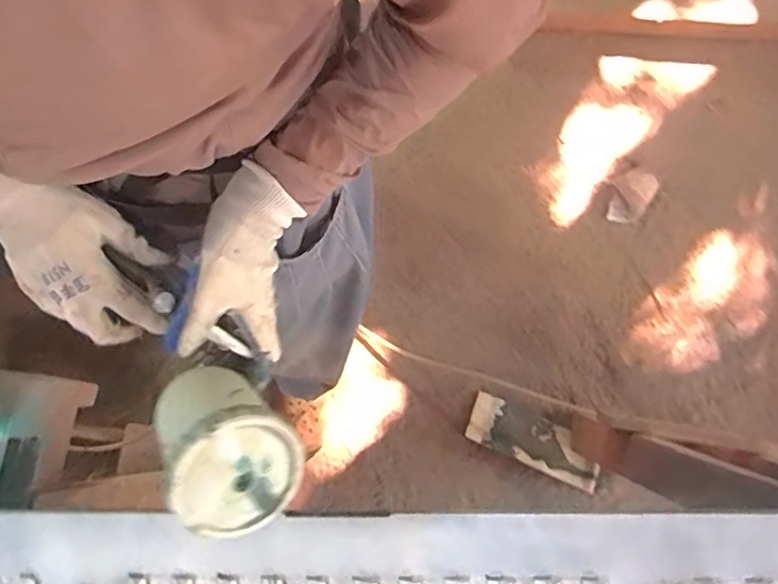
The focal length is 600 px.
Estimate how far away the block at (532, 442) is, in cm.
126.4
